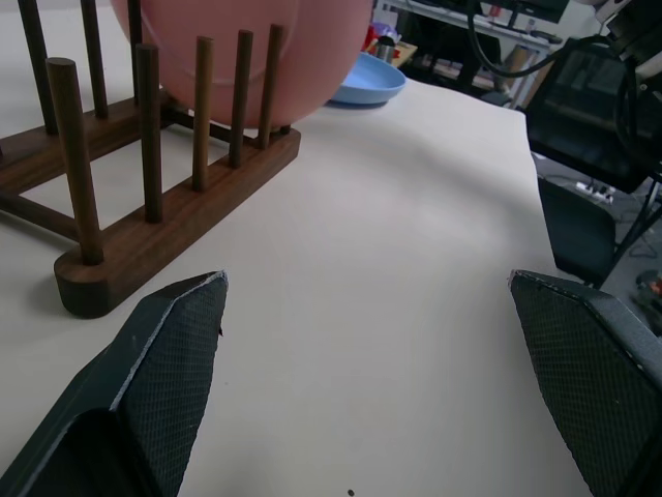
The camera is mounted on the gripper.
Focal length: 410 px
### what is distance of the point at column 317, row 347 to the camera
Looks like 175mm.

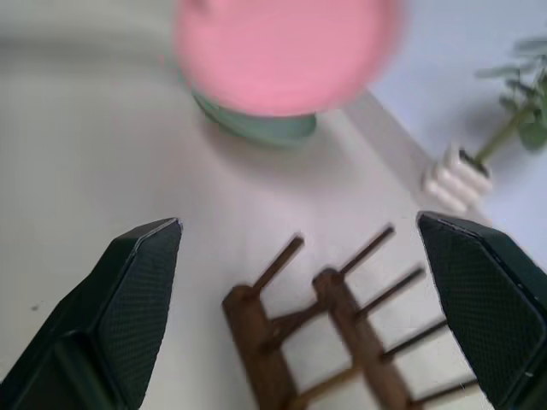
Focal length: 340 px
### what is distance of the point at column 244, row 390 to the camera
Looks like 220mm.

